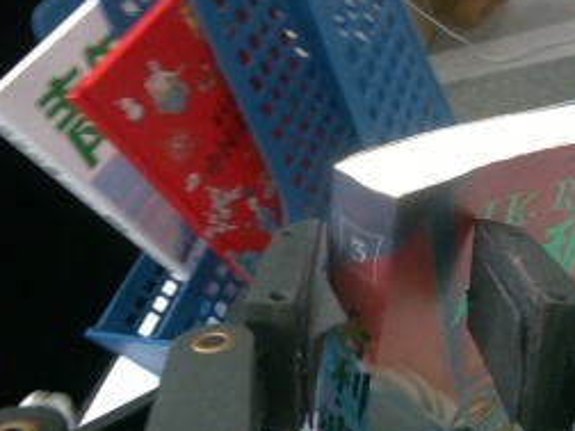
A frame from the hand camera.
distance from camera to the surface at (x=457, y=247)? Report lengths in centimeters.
9.8 centimetres

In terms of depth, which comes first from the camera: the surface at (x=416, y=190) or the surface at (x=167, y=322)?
the surface at (x=416, y=190)

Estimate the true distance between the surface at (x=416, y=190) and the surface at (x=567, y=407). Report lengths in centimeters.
4.1 centimetres

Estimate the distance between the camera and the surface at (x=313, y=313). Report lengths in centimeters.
8.4 centimetres

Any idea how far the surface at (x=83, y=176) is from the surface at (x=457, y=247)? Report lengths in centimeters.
30.7 centimetres

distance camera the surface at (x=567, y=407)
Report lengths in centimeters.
6.9 centimetres

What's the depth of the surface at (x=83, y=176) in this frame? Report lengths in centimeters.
35.3 centimetres

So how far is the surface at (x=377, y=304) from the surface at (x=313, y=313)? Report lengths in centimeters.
1.6 centimetres

